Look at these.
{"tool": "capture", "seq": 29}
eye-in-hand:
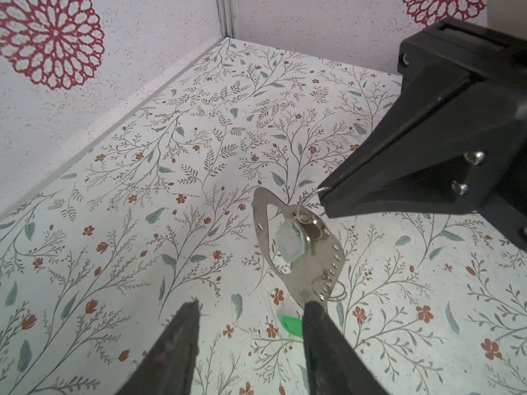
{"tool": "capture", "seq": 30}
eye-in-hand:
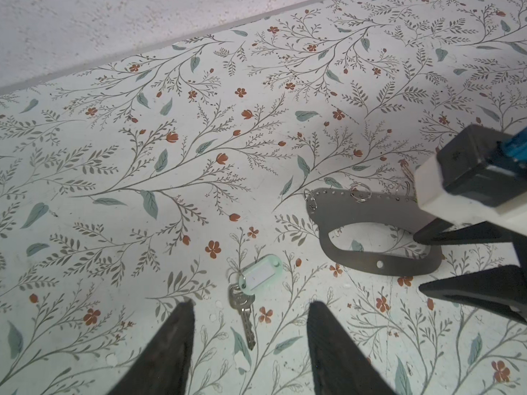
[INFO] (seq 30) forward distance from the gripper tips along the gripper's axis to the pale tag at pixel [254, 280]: 4.4 inches
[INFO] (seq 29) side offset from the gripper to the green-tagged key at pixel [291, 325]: 2.0 inches to the right
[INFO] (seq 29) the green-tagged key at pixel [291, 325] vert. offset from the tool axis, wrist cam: 7.2 inches down
